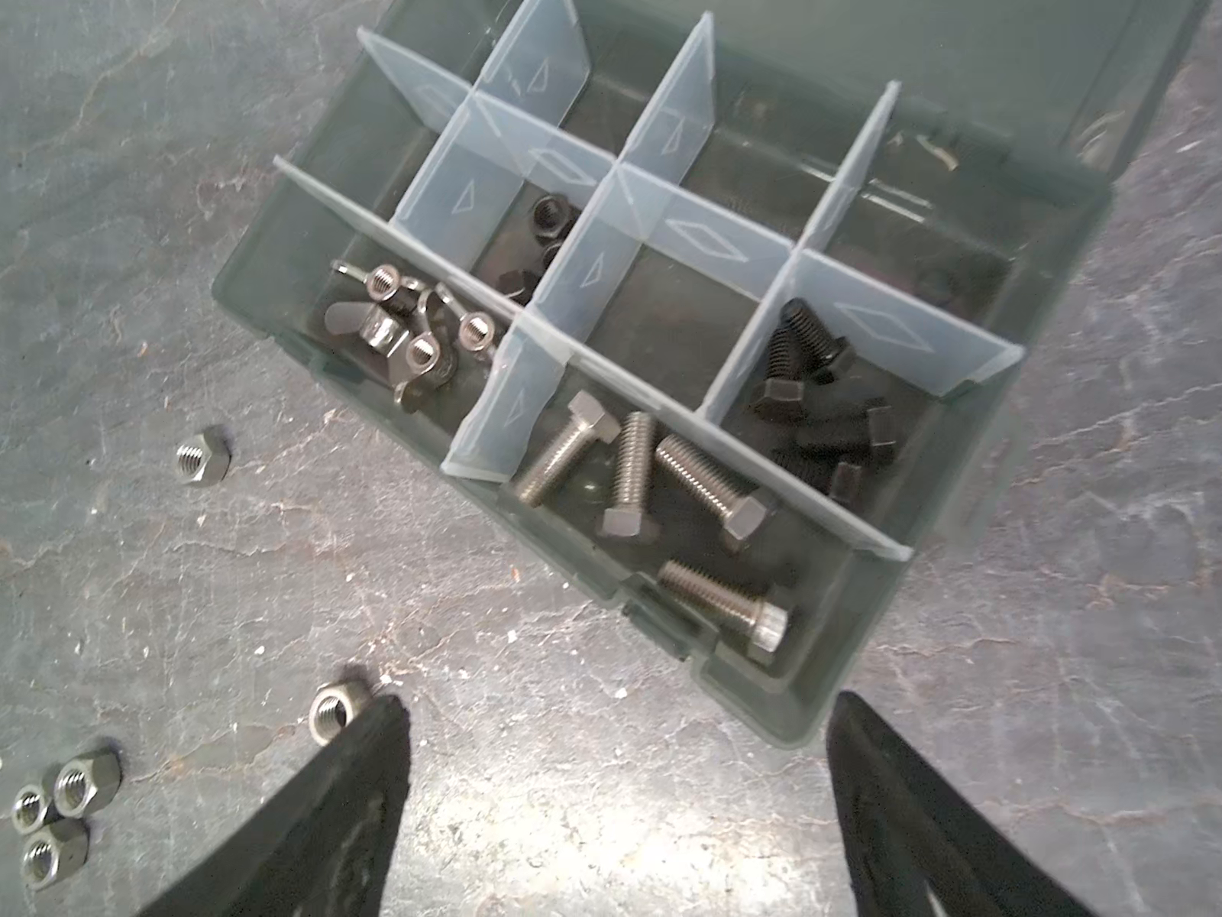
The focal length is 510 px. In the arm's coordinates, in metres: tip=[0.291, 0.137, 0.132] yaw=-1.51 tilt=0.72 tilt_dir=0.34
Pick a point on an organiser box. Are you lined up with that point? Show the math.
Organiser box: at (800, 698)
Where the gripper would land if it went straight down: (666, 657)
Error right in the image ~ 0.042 m
Error up in the image ~ -0.014 m
Image right, in the arm's axes = (cos(yaw), sin(yaw)) = (cos(-1.51), sin(-1.51)) = (0.061, -0.998)
Image up, in the arm's axes = (-sin(yaw), cos(yaw)) = (0.998, 0.061)
Move = error right * image right + error up * image up = 0.042 * (0.061, -0.998) + (-0.014) * (0.998, 0.061) = (-0.011, -0.043) m
New position = tip + move = (0.291, 0.137) + (-0.011, -0.043) = (0.280, 0.094) m
Length of the move = sqrt((-0.011)**2 + (-0.043)**2) = 0.044 m
Lined up (within 0.02 m)? 0.044 >= 0.02, so no
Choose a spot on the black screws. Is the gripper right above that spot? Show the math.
Black screws: at (780, 398)
Where the gripper would land if it went straight down: (666, 657)
Error right in the image ~ 0.043 m
Error up in the image ~ 0.086 m
Image right, in the arm's axes = (cos(yaw), sin(yaw)) = (cos(-1.51), sin(-1.51)) = (0.061, -0.998)
Image up, in the arm's axes = (-sin(yaw), cos(yaw)) = (0.998, 0.061)
Move = error right * image right + error up * image up = 0.043 * (0.061, -0.998) + 0.086 * (0.998, 0.061) = (0.088, -0.038) m
New position = tip + move = (0.291, 0.137) + (0.088, -0.038) = (0.379, 0.099) m
Length of the move = sqrt(0.088**2 + (-0.038)**2) = 0.096 m
Lined up (within 0.02 m)? 0.096 >= 0.02, so no
